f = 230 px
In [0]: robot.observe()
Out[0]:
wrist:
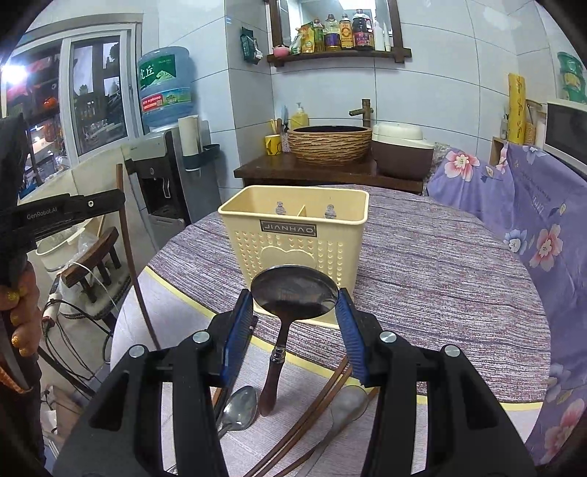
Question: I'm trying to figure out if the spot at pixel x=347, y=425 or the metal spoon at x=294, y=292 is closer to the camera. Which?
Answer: the metal spoon at x=294, y=292

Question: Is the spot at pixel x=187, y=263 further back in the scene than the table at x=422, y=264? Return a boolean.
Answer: true

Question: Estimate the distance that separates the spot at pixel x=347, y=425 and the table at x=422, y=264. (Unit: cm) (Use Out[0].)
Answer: 27.9 cm

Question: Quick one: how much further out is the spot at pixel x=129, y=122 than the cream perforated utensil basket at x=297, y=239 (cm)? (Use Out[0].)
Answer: 62.4 cm

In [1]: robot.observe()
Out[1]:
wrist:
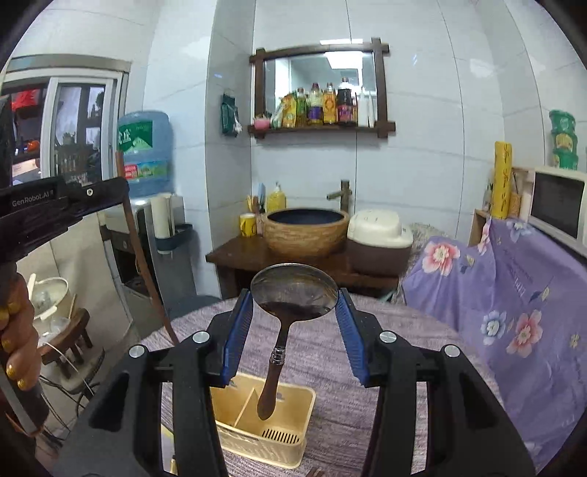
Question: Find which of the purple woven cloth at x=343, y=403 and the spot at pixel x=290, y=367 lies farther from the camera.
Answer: the spot at pixel x=290, y=367

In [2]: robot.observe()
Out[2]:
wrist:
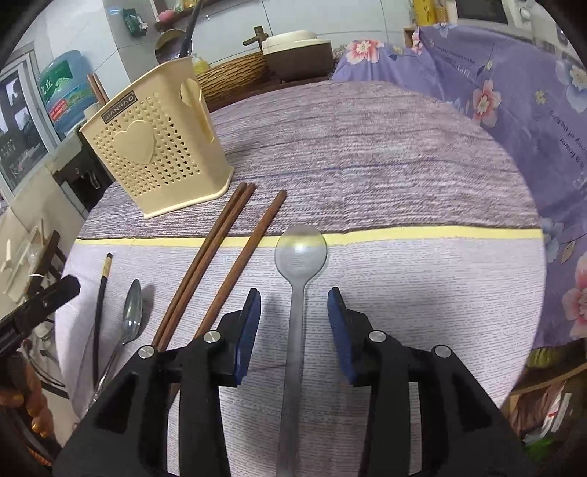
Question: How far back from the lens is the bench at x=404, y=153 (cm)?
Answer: 20.6 cm

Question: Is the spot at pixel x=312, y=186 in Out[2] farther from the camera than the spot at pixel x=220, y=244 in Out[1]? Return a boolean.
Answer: false

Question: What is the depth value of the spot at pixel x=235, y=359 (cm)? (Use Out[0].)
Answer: 7.4 cm

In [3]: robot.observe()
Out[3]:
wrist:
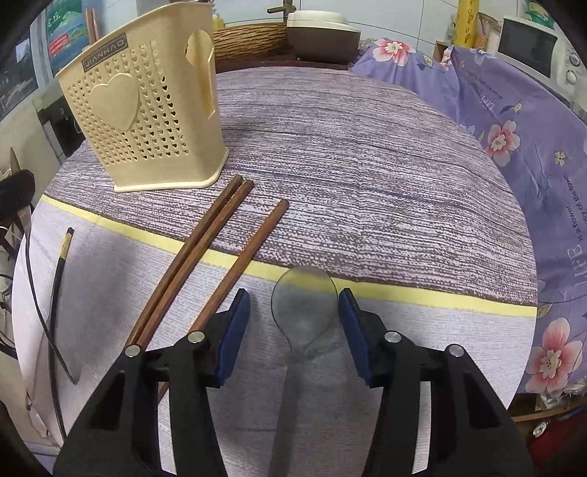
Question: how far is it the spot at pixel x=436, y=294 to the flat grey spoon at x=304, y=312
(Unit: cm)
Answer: 8.6 cm

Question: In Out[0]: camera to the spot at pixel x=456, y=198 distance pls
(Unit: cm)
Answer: 61.4 cm

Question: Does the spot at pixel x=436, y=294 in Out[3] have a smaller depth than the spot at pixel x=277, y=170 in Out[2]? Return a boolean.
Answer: true

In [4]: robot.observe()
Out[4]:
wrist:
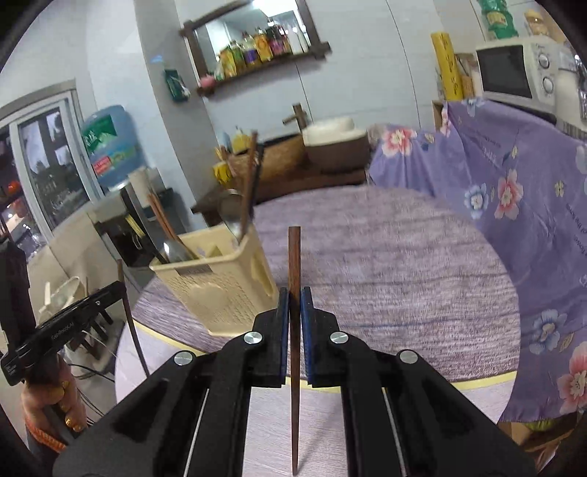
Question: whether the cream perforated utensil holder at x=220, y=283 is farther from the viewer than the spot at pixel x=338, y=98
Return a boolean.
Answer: false

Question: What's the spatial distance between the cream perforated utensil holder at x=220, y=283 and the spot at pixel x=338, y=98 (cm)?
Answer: 113.6 cm

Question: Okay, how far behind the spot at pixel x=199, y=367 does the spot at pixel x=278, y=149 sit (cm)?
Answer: 76.5 cm

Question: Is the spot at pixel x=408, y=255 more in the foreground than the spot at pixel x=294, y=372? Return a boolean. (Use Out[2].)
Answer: false

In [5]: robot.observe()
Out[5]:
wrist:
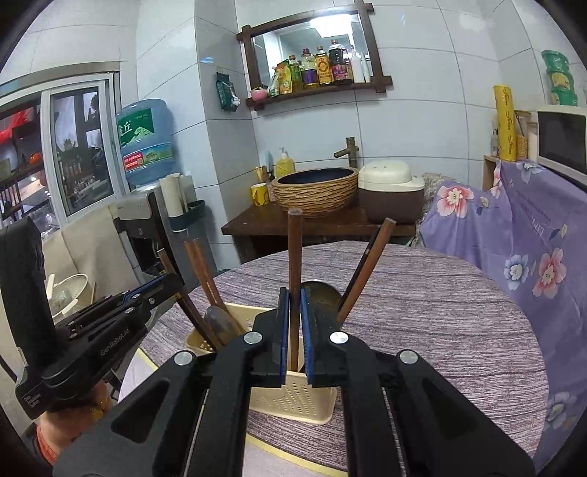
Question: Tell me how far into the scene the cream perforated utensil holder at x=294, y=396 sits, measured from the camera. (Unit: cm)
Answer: 17.9 cm

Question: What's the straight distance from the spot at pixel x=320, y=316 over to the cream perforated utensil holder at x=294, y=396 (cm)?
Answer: 14.7 cm

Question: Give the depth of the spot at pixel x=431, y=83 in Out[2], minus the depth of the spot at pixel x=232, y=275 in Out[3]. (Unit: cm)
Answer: 43.8 cm

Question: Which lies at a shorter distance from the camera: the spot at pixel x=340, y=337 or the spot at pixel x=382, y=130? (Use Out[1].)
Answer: the spot at pixel x=340, y=337

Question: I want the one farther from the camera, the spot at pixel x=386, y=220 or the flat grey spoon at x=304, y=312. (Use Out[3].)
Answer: the spot at pixel x=386, y=220

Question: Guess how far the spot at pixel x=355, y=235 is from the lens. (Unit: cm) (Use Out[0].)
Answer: 18.0 cm

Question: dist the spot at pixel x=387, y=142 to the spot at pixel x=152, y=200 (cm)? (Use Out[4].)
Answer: 74.9 cm

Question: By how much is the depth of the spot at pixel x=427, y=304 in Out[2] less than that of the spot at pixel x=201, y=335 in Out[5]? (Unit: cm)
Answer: 9.0 cm

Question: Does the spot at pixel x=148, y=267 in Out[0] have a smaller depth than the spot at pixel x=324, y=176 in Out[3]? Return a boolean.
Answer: false

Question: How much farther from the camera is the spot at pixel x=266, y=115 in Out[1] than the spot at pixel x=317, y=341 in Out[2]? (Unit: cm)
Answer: 101.0 cm

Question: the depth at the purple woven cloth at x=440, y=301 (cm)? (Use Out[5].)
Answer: 35.3 cm

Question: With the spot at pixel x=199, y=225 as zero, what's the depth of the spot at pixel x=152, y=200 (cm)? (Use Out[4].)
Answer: -84.0 cm

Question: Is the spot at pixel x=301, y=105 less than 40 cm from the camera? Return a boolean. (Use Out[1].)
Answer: false

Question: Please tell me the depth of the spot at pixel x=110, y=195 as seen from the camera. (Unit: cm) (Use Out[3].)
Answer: 18.5 cm

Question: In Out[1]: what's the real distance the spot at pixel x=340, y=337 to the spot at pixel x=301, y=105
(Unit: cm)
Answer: 102.2 cm

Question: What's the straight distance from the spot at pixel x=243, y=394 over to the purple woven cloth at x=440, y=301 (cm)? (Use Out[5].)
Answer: 42.9 cm

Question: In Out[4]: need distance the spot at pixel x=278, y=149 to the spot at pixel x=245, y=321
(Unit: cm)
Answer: 70.5 cm

